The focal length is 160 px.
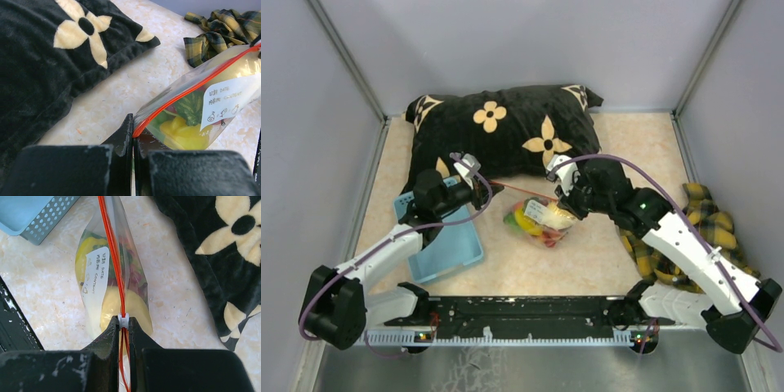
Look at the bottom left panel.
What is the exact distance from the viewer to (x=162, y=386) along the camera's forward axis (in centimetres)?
3.0

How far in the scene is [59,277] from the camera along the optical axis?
364 millimetres

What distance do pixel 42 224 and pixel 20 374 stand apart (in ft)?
1.212

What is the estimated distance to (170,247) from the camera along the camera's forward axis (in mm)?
403

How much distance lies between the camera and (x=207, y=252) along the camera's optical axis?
0.322 m

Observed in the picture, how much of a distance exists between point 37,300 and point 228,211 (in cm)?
41.2

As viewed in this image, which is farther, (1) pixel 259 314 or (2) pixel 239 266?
(1) pixel 259 314

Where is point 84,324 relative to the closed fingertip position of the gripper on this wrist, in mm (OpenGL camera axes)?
(-101, -47, -215)

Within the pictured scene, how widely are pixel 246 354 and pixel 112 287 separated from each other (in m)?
0.436

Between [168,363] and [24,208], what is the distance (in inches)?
18.25

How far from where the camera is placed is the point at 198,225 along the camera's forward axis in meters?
0.313

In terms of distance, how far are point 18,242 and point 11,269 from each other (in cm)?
6.3

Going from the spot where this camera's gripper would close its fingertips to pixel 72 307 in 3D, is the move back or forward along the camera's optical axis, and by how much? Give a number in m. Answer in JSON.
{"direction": "forward", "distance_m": 0.214}

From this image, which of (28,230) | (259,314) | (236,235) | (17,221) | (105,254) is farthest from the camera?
(259,314)

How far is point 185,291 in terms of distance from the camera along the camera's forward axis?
1.312ft

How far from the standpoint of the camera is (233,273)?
0.298 metres

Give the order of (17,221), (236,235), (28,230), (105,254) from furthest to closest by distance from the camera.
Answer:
(17,221) > (28,230) > (236,235) > (105,254)

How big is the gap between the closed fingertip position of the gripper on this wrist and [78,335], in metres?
0.251

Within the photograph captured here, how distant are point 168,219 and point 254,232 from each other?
0.654 ft

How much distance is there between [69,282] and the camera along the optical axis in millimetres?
366

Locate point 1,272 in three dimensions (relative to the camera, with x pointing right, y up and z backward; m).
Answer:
(-0.286, 0.050, -0.349)

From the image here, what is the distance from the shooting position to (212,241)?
0.997 feet

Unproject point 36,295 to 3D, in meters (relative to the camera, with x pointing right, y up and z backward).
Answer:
(-0.210, 0.000, -0.355)

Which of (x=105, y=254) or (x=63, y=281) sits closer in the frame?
(x=105, y=254)

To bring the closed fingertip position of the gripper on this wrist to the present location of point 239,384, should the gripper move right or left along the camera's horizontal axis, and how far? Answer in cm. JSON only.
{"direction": "right", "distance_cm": 2.4}

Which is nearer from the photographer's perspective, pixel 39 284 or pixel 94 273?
pixel 94 273

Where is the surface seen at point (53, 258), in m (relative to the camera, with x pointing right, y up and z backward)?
(-0.178, 0.085, -0.365)
